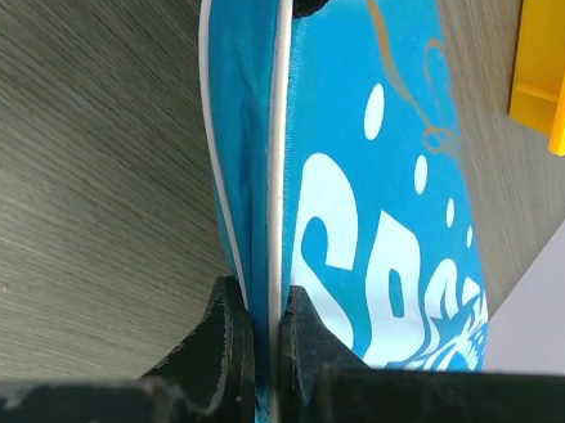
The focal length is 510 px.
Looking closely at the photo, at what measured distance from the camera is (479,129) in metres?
0.466

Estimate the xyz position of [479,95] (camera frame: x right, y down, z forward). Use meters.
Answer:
(0.168, -0.098, 0.435)

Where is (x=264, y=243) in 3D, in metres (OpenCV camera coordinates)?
(-0.004, 0.007, 0.111)

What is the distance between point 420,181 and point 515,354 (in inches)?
27.01

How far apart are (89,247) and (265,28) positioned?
0.165 m

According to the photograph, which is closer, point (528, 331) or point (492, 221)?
point (492, 221)

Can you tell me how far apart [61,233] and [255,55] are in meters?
0.153

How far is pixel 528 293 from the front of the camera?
2.751 feet

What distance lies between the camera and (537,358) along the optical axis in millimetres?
793

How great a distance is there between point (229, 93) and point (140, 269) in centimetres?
17.3

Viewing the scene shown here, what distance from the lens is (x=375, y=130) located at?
0.199 meters

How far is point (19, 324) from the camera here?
0.768ft

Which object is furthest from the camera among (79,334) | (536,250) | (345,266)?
(536,250)

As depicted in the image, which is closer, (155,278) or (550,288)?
(155,278)

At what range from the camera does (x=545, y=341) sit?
2.621 feet

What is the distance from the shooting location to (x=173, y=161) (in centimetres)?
25.2

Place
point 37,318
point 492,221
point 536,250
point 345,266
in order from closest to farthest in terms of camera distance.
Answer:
point 345,266 < point 37,318 < point 492,221 < point 536,250

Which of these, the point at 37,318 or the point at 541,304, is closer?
the point at 37,318

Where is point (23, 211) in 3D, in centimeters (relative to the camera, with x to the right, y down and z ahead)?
(-10.9, 0.0, 21.1)

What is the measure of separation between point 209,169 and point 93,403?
242 mm

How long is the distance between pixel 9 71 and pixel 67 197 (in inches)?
2.32

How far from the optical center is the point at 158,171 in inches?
9.78

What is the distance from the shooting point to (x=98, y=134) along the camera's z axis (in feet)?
0.718
